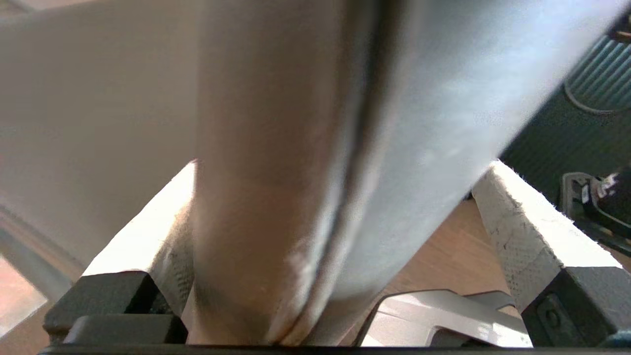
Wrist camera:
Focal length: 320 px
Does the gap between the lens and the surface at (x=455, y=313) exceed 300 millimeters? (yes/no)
yes
